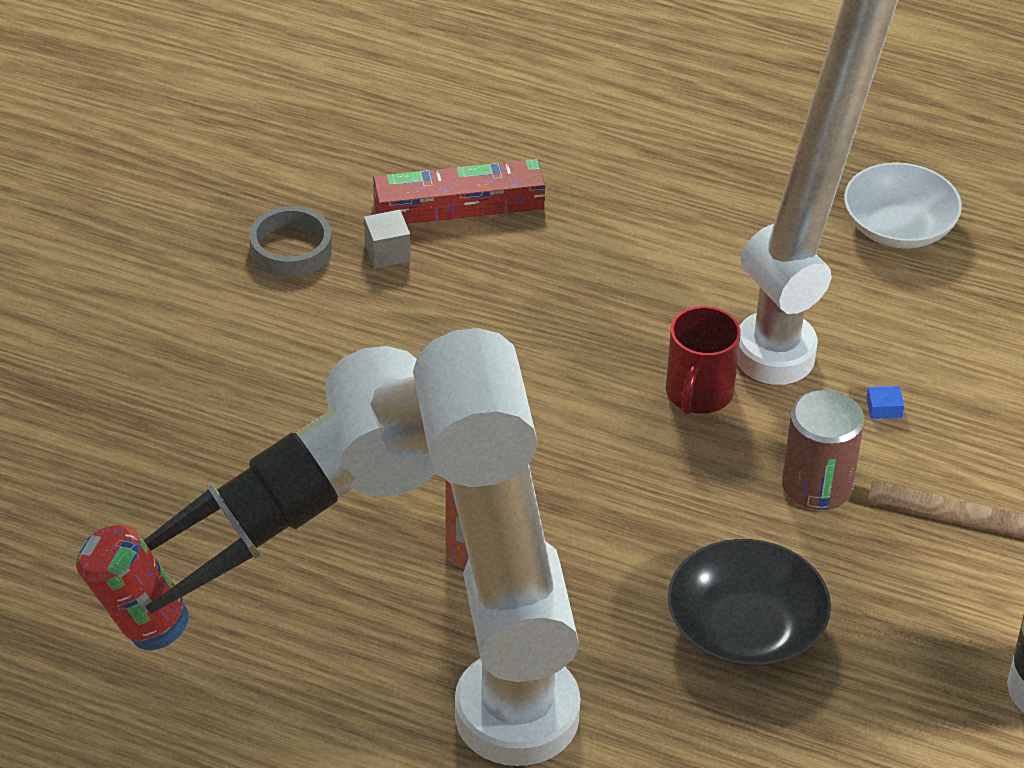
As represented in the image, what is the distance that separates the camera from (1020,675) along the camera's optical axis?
257.0 centimetres

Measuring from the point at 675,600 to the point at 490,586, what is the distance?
1.044 feet

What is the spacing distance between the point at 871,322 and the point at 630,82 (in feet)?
1.581

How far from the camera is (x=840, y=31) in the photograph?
8.611 ft

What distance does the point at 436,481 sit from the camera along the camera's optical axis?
9.144 feet

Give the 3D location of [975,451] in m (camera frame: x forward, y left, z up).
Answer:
(2.831, -0.488, -0.071)

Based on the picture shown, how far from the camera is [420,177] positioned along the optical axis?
306.3cm

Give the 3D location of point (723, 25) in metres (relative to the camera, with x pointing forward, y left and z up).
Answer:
(3.329, -0.262, 0.444)

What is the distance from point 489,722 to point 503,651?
0.133 m

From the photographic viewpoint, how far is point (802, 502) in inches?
108.73

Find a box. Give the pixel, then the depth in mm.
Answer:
(461, 191), 3048 mm

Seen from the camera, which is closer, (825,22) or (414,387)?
(414,387)

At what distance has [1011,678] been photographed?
259.6 cm

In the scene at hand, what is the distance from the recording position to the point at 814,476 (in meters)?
2.728

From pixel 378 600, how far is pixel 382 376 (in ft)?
1.270

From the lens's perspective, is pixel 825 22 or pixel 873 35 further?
pixel 825 22

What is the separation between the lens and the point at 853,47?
2622mm

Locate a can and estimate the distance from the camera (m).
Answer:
[822,450], 2.699 m

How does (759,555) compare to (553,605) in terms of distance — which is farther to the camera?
(759,555)
